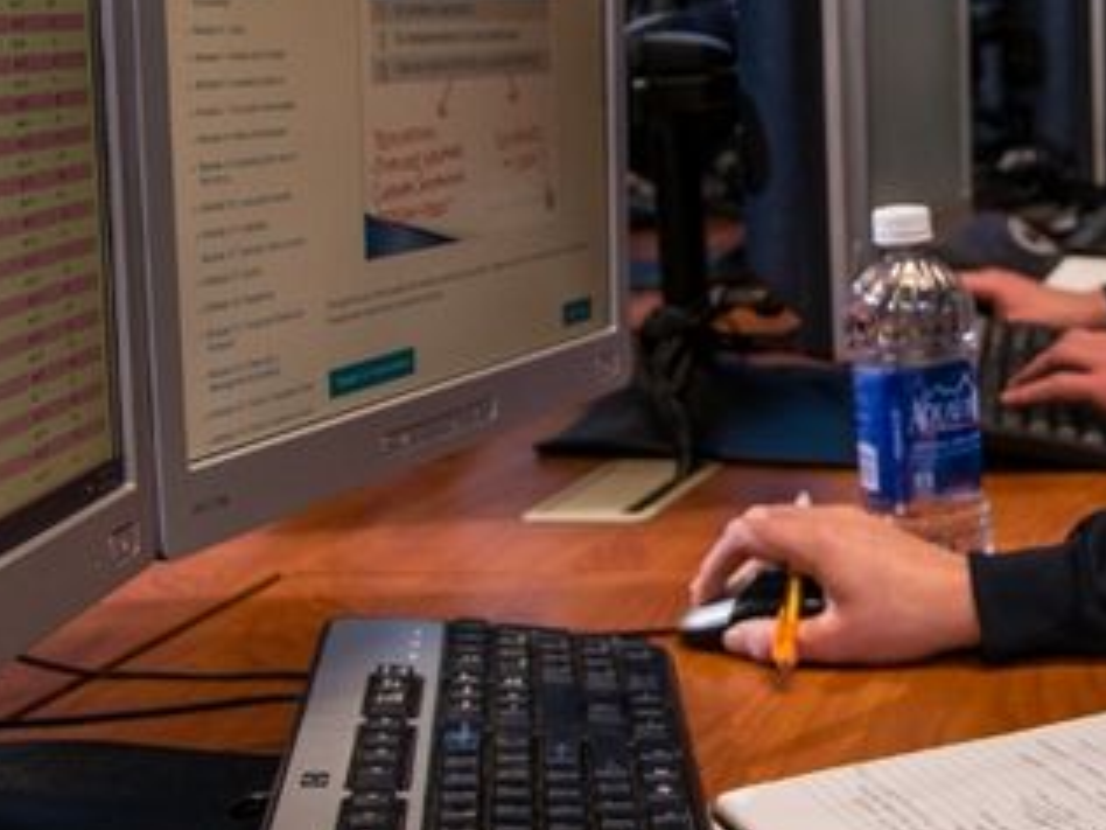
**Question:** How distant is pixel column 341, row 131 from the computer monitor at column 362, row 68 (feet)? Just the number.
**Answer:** 0.1

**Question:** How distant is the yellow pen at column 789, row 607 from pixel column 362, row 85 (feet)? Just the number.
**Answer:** 1.0

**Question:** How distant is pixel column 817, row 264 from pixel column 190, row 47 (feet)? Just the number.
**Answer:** 1.9

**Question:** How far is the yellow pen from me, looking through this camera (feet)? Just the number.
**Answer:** 4.6

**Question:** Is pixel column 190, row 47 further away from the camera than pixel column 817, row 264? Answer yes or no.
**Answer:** No

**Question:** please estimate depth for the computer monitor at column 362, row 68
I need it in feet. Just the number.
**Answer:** 4.6

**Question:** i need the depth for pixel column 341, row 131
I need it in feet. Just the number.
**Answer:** 4.5

